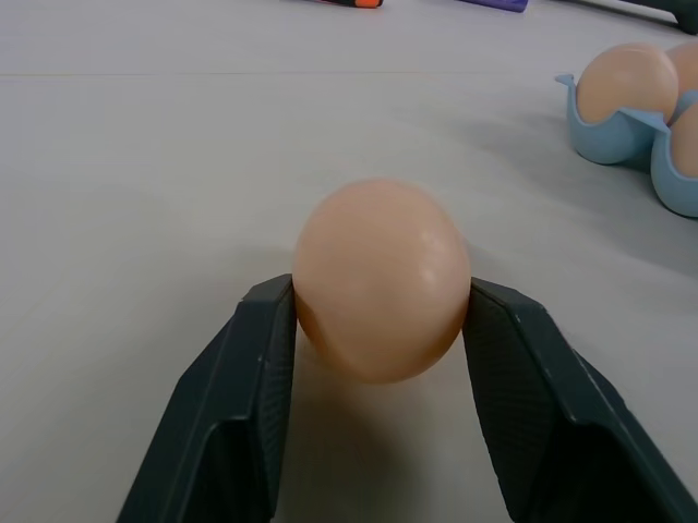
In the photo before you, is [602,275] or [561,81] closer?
[602,275]

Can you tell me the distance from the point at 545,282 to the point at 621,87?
99mm

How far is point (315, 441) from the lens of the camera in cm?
8.2

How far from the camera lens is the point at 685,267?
144mm

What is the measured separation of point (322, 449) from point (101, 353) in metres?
0.052

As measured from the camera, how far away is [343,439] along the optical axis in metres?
0.083

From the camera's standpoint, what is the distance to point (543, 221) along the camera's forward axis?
154 mm

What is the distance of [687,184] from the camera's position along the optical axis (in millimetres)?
154

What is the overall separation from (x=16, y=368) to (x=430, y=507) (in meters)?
0.087

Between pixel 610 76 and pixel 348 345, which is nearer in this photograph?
pixel 348 345

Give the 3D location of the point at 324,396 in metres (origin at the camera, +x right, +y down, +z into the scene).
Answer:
(-0.005, 0.027, 0.088)

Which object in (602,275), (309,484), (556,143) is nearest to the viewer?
(309,484)

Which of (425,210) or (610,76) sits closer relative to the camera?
(425,210)

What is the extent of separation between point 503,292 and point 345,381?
38 millimetres

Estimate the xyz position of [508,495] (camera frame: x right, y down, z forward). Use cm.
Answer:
(2.9, 4.1, 7.5)

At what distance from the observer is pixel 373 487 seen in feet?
0.258

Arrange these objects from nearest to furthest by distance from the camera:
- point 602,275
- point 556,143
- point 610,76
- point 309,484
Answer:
point 309,484
point 602,275
point 610,76
point 556,143

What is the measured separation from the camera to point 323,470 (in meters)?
0.080

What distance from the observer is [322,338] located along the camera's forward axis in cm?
9.1

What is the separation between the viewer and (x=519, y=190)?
0.170m

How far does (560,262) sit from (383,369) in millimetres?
81

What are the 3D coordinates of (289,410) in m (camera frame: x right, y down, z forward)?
(-0.011, 0.029, 0.084)
